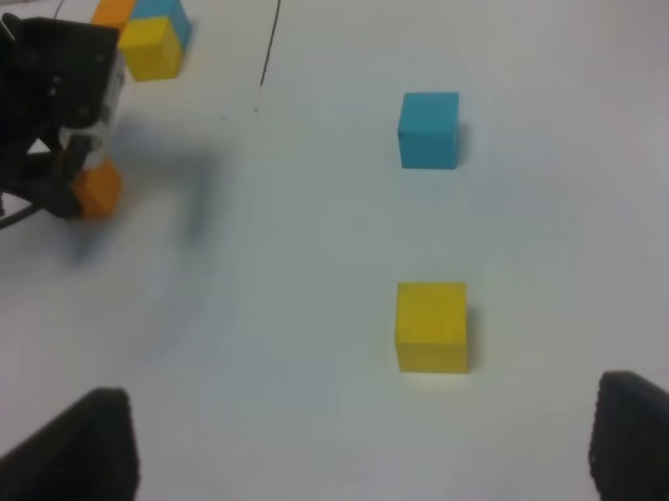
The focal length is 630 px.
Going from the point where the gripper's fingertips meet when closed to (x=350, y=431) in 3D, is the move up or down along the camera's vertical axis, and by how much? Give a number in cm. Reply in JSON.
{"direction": "down", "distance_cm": 7.1}

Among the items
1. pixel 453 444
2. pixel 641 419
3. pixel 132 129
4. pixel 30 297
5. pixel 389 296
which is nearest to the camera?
pixel 641 419

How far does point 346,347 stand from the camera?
1.298 feet

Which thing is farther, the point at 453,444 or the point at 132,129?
the point at 132,129

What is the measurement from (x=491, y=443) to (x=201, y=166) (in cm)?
31.7

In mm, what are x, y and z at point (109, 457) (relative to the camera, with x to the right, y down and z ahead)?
(-38, 34, 107)

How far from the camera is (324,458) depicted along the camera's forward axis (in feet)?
1.169

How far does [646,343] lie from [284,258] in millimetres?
234

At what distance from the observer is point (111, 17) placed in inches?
23.92

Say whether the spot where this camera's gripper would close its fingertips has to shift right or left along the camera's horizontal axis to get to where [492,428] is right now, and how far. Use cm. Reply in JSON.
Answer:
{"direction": "right", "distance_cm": 8.4}

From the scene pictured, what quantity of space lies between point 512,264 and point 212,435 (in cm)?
21.6

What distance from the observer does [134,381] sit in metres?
0.410

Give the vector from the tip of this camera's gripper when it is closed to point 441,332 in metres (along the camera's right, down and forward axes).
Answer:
(0.056, 0.013, 0.232)

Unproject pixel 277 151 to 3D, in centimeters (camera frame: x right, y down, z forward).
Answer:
(-4.5, -8.4, 51.5)

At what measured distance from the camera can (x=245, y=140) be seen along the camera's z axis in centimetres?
53.1

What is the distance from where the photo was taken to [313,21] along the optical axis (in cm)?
61.5

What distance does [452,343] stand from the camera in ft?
1.137

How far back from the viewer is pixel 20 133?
0.373 meters

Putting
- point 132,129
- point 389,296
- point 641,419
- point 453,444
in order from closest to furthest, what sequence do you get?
1. point 641,419
2. point 453,444
3. point 389,296
4. point 132,129

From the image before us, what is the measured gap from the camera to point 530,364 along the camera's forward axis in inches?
14.42

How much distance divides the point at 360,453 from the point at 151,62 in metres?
0.412

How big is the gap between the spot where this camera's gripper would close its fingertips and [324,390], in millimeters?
267

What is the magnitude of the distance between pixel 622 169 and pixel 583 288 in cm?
10.3

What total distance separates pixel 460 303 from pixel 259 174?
215mm

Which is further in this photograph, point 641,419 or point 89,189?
point 89,189

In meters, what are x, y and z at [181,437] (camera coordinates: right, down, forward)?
(-0.091, 0.110, 0.381)
